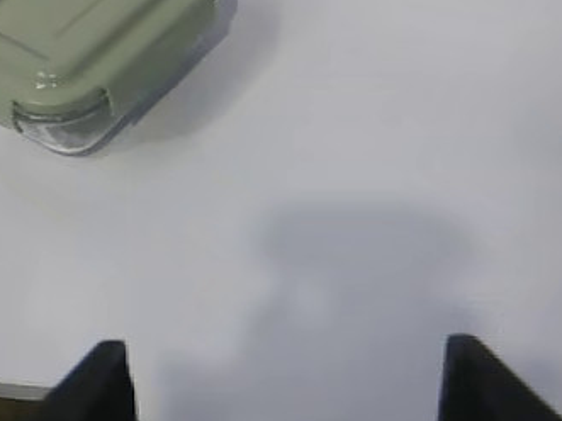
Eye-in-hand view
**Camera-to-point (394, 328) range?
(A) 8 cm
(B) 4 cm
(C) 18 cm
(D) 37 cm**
D

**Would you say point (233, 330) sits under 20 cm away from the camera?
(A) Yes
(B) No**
B

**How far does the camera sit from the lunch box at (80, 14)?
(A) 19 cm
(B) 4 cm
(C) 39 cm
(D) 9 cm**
C

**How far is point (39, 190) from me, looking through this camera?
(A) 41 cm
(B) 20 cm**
A

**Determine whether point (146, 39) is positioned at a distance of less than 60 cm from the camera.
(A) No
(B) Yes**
B

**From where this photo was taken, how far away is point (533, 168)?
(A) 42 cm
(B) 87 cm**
A

